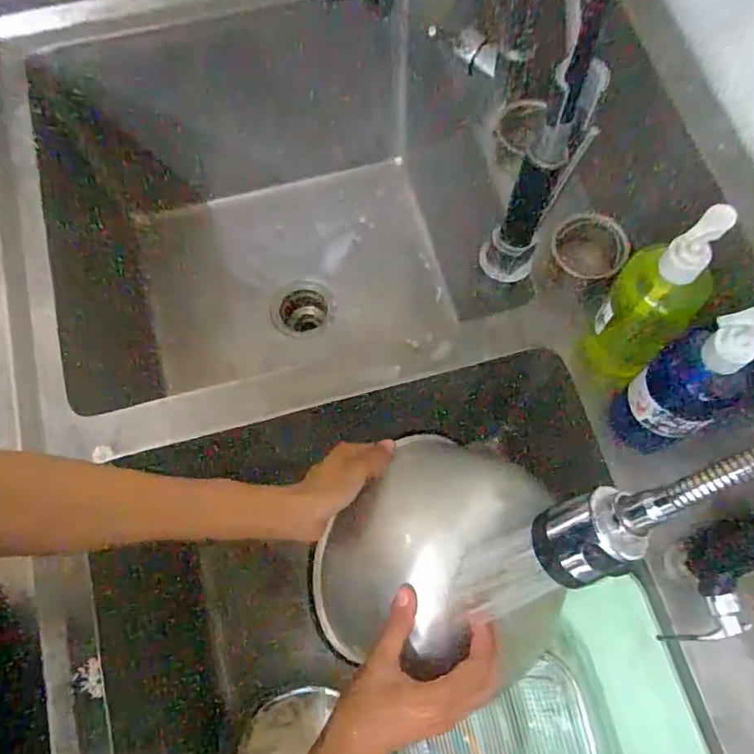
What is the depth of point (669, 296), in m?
0.43
